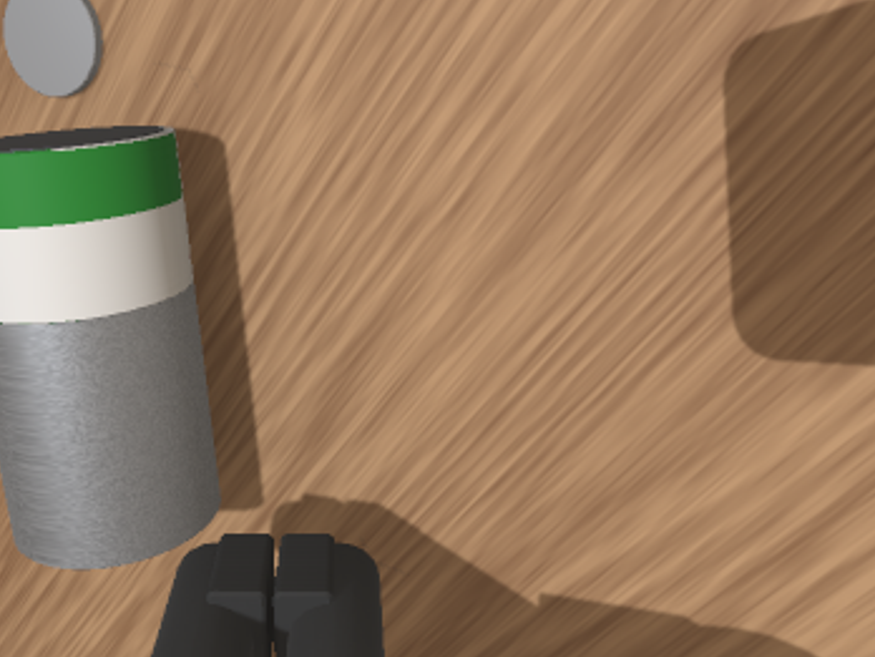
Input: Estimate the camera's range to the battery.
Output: 12.1 cm
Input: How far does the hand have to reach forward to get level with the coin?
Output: 3.5 cm
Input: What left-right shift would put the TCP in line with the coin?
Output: Left 3.6 cm
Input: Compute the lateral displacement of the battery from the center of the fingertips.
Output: Left 2.5 cm
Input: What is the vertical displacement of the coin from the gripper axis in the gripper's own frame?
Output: Up 7.6 cm
